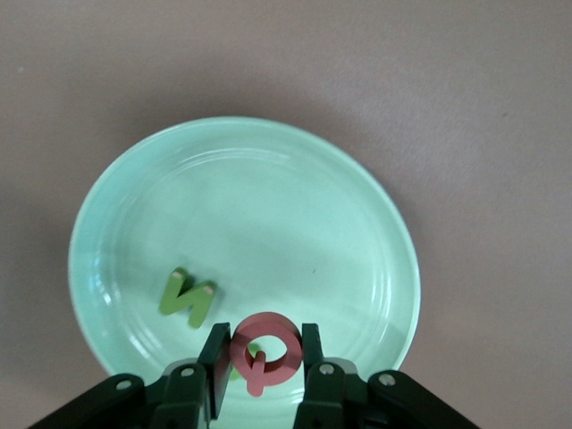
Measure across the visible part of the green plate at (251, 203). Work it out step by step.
True span ~ 18.8 cm
Edge pixels: (70, 253), (411, 244)
Span in the image = sqrt((411 - 70)**2 + (253 - 244)**2) = 341 px
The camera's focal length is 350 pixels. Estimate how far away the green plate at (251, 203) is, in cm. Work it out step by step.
Depth = focal length * true span / span in the image = 350 * 18.8 / 341 = 19.3 cm
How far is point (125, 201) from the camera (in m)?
0.198
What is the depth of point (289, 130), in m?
0.169
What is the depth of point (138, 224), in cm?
20.8
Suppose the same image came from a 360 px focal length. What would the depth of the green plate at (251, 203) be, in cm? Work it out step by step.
Depth = focal length * true span / span in the image = 360 * 18.8 / 341 = 19.8 cm
